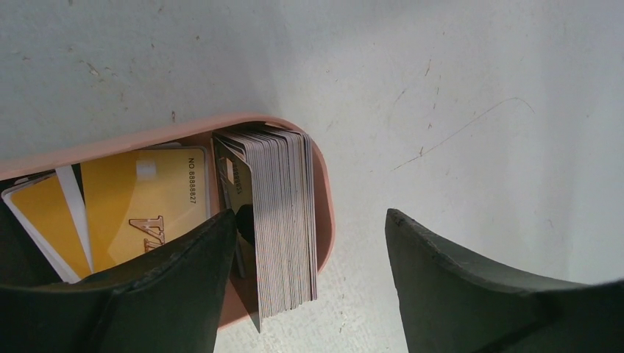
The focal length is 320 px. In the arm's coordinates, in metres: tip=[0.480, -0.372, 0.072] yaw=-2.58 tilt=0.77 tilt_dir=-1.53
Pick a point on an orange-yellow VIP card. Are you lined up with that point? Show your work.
Orange-yellow VIP card: at (143, 185)
Going straight down, the gripper lands at: (310, 215)
Gap right in the image: about -0.071 m
Gap up in the image: about 0.013 m
Image right, in the arm's axes = (cos(yaw), sin(yaw)) = (cos(-2.58), sin(-2.58)) = (-0.846, -0.533)
Image up, in the arm's axes = (-sin(yaw), cos(yaw)) = (0.533, -0.846)
Move = gap right * image right + gap up * image up = -0.071 * (-0.846, -0.533) + 0.013 * (0.533, -0.846) = (0.067, 0.027) m
New position = tip + move = (0.480, -0.372) + (0.067, 0.027) = (0.547, -0.345) m
Distance to move = sqrt(0.067^2 + 0.027^2) = 0.072 m
Lined up (within 0.02 m)? 0.072 >= 0.02, so no
